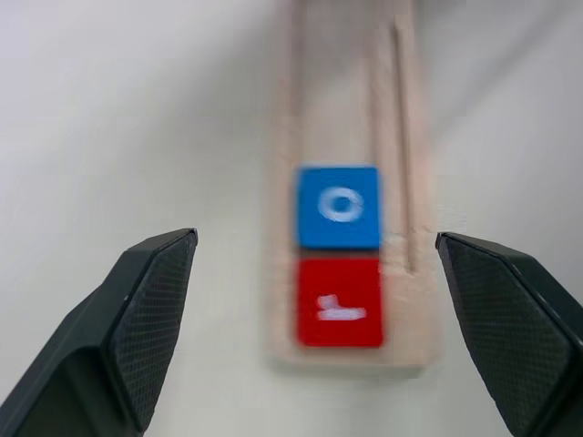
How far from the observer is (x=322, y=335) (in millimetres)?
127

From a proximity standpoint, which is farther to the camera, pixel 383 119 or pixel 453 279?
pixel 383 119

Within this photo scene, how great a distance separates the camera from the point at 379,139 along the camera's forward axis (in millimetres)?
146

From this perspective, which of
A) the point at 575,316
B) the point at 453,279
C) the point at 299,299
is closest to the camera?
the point at 575,316

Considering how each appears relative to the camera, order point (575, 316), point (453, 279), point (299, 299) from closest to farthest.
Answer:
point (575, 316)
point (453, 279)
point (299, 299)

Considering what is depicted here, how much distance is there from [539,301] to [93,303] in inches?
3.14

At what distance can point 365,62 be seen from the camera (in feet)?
0.509

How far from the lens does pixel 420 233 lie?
0.445ft

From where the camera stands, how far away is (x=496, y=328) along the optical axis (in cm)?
7.4

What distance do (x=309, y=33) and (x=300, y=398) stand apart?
15.7 cm

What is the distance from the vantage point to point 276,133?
0.156 meters

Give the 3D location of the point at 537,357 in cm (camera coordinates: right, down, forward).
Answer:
(4.4, 2.4, 6.3)

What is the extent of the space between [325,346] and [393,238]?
1.84 inches

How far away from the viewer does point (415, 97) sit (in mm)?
150

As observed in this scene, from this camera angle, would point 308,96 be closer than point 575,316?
No

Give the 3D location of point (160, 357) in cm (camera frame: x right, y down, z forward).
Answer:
(-2.8, 2.9, 7.6)

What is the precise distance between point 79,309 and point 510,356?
0.082m

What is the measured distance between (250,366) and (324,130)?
99 millimetres

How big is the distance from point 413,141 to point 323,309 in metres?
0.076

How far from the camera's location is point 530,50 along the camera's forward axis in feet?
0.494

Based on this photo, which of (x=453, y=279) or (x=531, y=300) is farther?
(x=453, y=279)

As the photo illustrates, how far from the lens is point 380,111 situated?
0.489 ft

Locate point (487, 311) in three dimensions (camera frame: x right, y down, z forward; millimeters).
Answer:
(43, 20, 78)
